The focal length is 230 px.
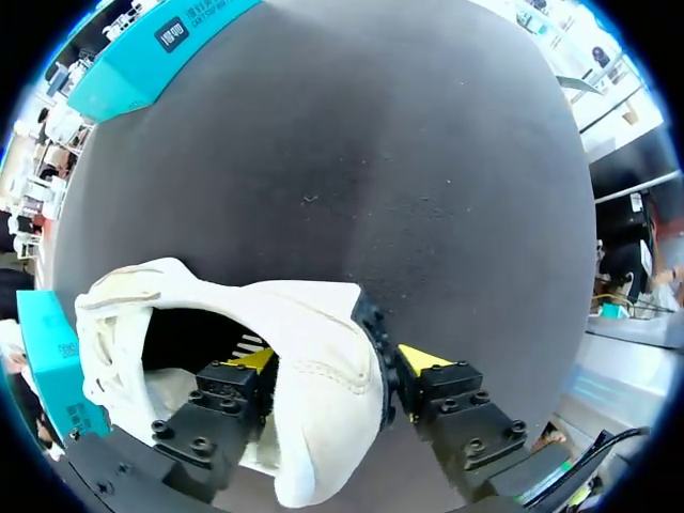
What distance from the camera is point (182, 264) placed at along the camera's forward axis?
0.501 ft

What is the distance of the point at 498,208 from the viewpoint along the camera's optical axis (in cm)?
15.5

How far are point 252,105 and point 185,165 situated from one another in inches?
3.47

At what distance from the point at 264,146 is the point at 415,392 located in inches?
7.75

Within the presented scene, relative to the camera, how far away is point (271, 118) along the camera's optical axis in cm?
16.8

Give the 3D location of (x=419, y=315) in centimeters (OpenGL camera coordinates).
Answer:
(5.7, -3.9, -15.2)

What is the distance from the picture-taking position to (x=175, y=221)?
164 millimetres

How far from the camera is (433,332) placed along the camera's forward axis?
151 millimetres

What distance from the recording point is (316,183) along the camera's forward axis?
16.1 centimetres

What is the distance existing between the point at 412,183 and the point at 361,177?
0.04 metres

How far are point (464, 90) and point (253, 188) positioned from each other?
0.24 metres

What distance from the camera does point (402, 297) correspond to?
0.503 ft

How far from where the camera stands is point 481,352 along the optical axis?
14.8cm

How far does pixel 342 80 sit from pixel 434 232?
0.17m

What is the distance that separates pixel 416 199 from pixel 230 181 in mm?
150

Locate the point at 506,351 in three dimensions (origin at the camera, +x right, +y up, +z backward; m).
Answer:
(0.145, -0.078, -0.146)

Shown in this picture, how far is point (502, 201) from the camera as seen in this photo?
0.15m

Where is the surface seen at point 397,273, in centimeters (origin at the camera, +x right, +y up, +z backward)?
(4.0, -0.8, -15.5)
